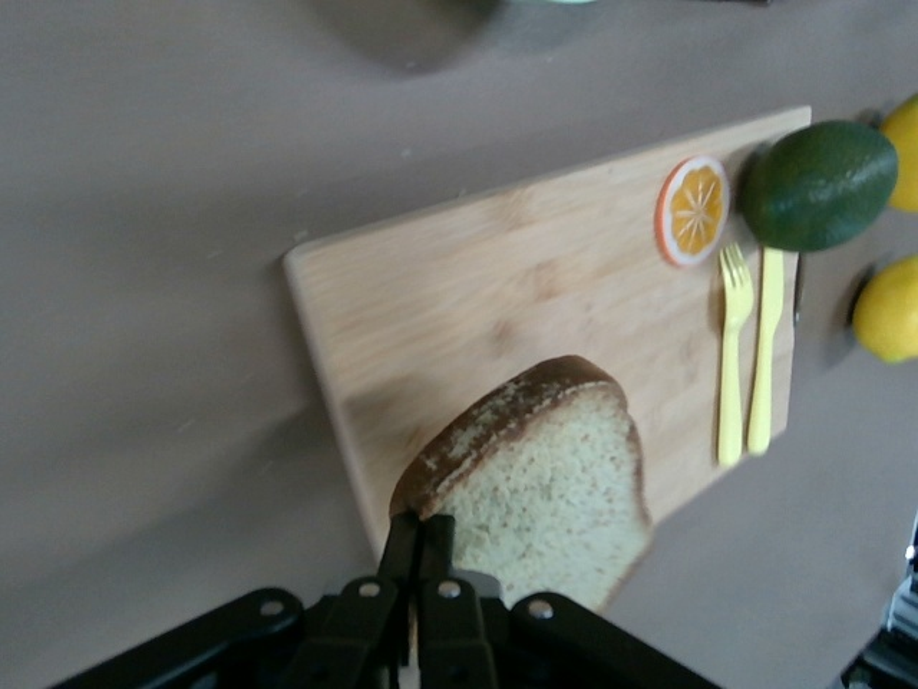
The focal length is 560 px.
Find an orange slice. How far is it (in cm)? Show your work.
Location: (693, 204)
Edge pixels: (692, 158), (692, 264)
Apparent size = 264 - 158 = 106 px
Physical size ≈ 5.7 cm
Depth = focal length * physical size / apparent size = 560 * 5.7 / 106 = 30.1 cm
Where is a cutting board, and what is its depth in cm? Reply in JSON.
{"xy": [425, 307], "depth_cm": 23.1}
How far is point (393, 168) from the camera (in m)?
0.22
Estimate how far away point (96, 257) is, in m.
0.18
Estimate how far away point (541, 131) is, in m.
0.26
